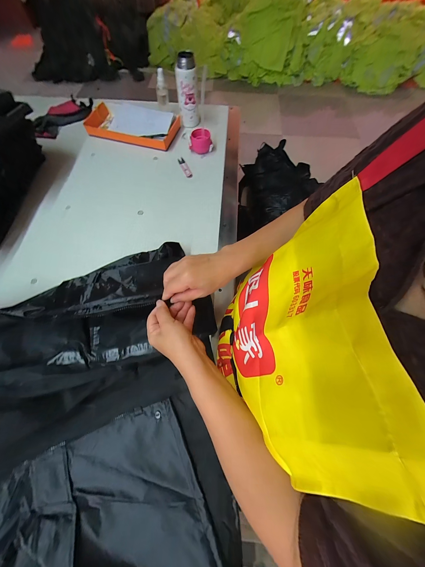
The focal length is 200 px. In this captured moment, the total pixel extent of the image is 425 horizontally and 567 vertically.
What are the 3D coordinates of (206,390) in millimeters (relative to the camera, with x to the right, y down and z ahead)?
(-9, 134, 251)

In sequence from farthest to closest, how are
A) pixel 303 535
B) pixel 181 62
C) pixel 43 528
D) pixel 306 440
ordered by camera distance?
pixel 181 62
pixel 43 528
pixel 303 535
pixel 306 440

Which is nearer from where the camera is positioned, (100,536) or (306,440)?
(306,440)

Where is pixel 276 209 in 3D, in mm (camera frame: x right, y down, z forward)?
(371, -432, 1194)

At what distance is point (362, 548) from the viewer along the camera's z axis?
13.5cm

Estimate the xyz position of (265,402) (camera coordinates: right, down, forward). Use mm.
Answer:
(51, 117, 199)

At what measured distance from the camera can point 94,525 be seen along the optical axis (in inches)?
12.61

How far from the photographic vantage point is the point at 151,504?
1.100ft

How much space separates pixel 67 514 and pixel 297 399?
0.45m

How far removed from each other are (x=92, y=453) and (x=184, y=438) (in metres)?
0.17

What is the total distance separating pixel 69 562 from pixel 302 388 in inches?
17.91

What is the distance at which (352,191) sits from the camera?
0.688ft

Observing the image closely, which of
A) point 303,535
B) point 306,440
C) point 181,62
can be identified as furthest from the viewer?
point 181,62

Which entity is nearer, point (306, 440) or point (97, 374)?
point (306, 440)

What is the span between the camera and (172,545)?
1.039 ft

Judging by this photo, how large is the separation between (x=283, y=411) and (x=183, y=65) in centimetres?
87.0

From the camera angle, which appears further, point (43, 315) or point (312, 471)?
point (43, 315)

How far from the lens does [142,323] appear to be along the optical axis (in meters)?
0.41

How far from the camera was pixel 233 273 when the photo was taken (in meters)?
0.32

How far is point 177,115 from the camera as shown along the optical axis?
2.400ft

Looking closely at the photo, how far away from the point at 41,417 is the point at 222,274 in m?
0.41

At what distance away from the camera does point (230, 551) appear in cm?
32.5

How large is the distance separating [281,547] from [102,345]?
14.70 inches
